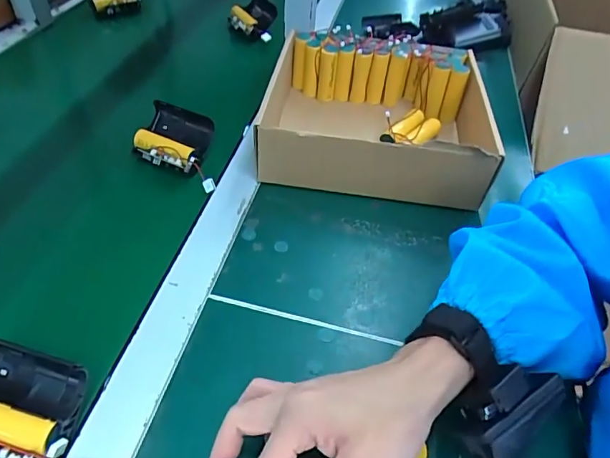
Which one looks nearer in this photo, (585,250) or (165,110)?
(585,250)

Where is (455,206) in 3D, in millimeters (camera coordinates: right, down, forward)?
(156, -24, 477)

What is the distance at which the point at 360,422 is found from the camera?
25.2cm

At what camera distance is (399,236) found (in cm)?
45.5

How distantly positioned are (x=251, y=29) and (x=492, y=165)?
466 millimetres

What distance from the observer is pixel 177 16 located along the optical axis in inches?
47.21

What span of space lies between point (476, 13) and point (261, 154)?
479mm

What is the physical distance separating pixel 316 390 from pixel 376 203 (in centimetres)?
25.6

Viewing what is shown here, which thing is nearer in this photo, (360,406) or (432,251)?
(360,406)

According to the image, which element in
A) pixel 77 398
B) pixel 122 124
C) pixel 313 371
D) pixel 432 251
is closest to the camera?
pixel 77 398

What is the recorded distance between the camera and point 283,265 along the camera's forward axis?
16.56 inches

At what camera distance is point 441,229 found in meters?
0.47

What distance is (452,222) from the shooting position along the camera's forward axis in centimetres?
47.5

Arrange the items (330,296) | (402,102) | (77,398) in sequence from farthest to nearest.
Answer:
1. (402,102)
2. (330,296)
3. (77,398)

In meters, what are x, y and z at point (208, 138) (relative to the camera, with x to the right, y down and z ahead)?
(-0.107, -0.101, 0.501)

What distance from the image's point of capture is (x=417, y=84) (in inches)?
23.38

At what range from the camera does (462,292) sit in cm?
31.1

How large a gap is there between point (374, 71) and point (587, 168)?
0.29 meters

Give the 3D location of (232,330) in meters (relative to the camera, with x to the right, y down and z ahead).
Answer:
(-0.059, 0.082, 0.378)

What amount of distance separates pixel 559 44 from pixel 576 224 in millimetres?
334

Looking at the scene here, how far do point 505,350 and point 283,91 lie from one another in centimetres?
44.0

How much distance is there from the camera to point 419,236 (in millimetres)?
458

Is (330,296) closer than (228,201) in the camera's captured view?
Yes
